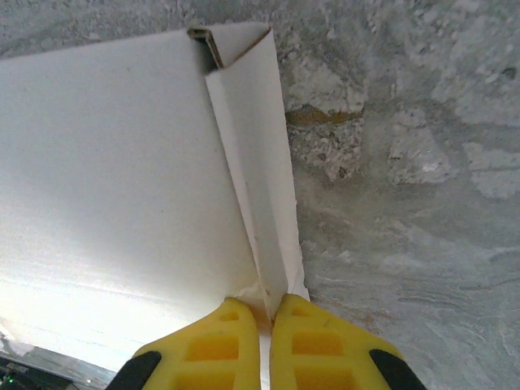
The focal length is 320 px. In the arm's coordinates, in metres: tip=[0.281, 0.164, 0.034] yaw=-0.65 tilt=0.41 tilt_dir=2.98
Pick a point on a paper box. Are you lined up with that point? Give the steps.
Paper box: at (149, 203)
Where the gripper would land: (277, 284)
Gap right in the picture: about -0.035 m
Gap up in the picture: about 0.030 m
Picture right, in the arm's axes = (cos(yaw), sin(yaw)) = (cos(-0.65), sin(-0.65)) = (0.796, -0.605)
Picture up, in the arm's axes = (-sin(yaw), cos(yaw)) = (0.605, 0.796)
Move = gap right * picture right + gap up * picture up = -0.035 * (0.796, -0.605) + 0.030 * (0.605, 0.796) = (-0.010, 0.045) m
Target = tip + move = (0.281, 0.164) + (-0.010, 0.045) = (0.271, 0.209) m
Distance to move = sqrt((-0.010)^2 + 0.045^2) = 0.046 m
Lined up (within 0.02 m)? 0.046 >= 0.02, so no
